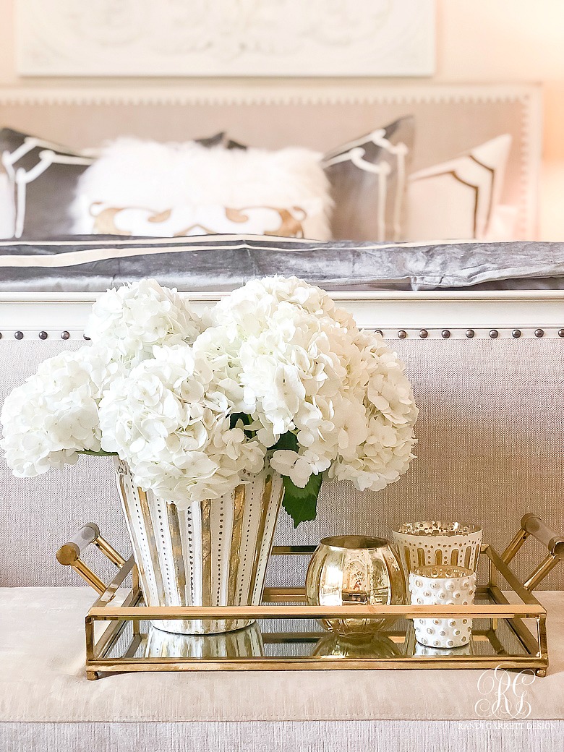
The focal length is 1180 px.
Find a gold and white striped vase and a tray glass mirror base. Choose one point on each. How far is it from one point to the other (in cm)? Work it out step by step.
Gold and white striped vase: pixel (202, 547), depth ≈ 110.8 cm
Tray glass mirror base: pixel (307, 639), depth ≈ 113.8 cm
Gap across the image ≈ 13.6 cm
Depth gap = 113.8 - 110.8 = 3.0 cm
Total distance = sqrt(gap across the image^2 + depth gap^2) = sqrt(13.6^2 + 3.0^2) = 13.9 cm
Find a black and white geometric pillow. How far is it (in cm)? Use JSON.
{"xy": [372, 184], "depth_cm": 292.5}
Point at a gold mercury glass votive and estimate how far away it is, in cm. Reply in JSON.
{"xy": [354, 580], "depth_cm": 113.5}
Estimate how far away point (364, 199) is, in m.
2.919
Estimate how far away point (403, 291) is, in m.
1.382
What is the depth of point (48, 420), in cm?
108.8
